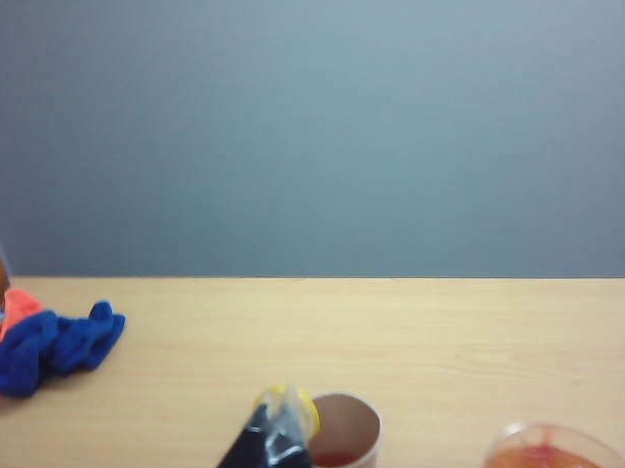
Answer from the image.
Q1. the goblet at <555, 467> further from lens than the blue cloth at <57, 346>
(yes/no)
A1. No

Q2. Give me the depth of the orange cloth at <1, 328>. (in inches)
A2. The depth is 23.8 inches.

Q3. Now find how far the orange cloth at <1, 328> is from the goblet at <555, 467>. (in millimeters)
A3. My estimate is 646 millimeters.

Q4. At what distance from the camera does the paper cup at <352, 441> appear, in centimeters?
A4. Its depth is about 39.0 centimeters.

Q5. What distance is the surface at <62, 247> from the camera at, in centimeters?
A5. Approximately 79.3 centimeters.

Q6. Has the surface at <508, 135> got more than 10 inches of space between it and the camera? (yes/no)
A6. Yes

